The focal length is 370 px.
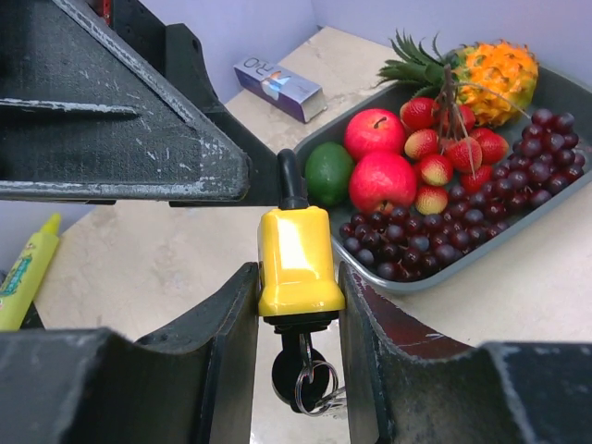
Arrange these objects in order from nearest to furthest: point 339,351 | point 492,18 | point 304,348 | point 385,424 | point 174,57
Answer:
1. point 385,424
2. point 304,348
3. point 174,57
4. point 339,351
5. point 492,18

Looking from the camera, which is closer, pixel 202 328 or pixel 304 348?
pixel 202 328

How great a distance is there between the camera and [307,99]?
0.558 metres

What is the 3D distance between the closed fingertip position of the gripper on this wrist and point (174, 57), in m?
0.137

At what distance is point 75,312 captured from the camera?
0.499 metres

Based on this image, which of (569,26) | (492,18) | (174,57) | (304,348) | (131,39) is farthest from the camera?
(492,18)

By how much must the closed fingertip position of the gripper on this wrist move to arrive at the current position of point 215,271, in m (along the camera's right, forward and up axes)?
(-0.115, 0.331, -0.040)

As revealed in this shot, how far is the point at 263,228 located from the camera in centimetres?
12.0

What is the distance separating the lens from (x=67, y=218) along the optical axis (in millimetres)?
601

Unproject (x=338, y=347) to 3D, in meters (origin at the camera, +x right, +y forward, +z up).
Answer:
(0.038, 0.393, -0.129)

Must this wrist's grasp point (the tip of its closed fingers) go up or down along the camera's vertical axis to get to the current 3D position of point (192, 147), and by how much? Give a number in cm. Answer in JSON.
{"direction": "up", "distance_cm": 3.9}

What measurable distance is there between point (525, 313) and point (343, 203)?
0.781 feet

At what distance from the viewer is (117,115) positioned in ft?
0.315

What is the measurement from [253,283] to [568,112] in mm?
489

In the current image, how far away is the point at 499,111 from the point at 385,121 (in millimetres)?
136

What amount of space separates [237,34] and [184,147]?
0.642 meters

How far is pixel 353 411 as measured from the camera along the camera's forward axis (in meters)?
0.103

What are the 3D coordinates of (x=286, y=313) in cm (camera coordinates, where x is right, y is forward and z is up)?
(-0.5, 11.0, -2.6)

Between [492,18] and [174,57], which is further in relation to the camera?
[492,18]

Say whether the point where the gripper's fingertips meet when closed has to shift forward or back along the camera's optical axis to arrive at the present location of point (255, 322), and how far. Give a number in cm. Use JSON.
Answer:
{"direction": "back", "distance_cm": 2.4}

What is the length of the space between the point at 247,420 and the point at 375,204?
33.2 centimetres

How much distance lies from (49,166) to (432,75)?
454 mm

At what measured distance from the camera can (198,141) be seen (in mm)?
95

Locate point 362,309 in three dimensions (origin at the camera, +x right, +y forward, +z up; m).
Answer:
(0.016, 0.097, -0.022)

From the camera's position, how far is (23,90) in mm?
98

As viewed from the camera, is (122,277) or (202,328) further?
(122,277)

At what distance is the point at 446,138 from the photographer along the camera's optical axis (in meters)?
0.431
